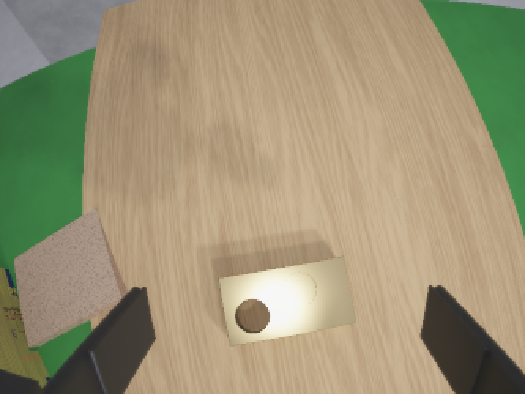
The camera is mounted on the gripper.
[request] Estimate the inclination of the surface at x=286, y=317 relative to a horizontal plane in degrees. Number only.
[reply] 0
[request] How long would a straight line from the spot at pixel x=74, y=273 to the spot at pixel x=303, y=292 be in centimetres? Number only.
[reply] 17
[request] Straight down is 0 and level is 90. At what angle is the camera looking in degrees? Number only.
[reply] 18
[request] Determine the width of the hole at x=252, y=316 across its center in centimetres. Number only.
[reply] 2
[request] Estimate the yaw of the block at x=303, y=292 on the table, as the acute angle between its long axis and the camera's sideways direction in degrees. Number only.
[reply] 9
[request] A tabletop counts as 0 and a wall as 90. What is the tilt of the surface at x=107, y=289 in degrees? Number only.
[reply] 12
